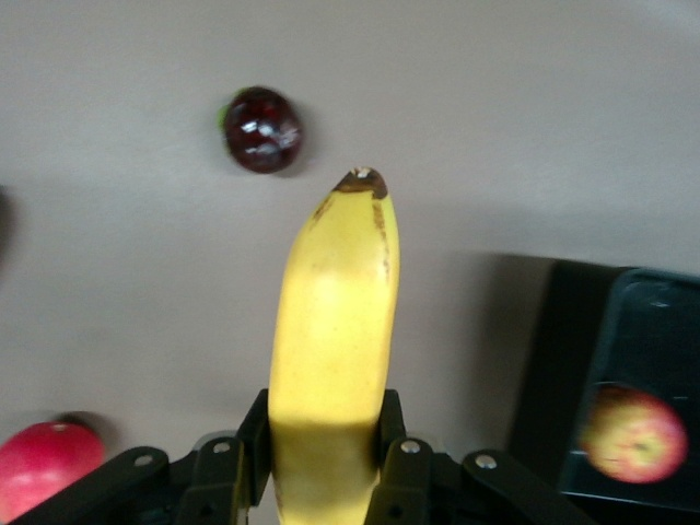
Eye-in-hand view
If a laser pointer held at the dark purple fruit near 260,125 put its dot on the apple near 632,436, in which direction across the image was it shining, right or left?
right
If a radar at the camera scanned the scene, which of the banana near 329,369 or the dark purple fruit near 260,125 would give the shorter echo delay?
the banana
If the photo is rotated 90 degrees clockwise, which ends up farther right: the dark purple fruit near 260,125 or the apple near 632,436?
the dark purple fruit
Scanning the image from right to left, is the apple near 632,436 passed before the banana near 329,369?
yes
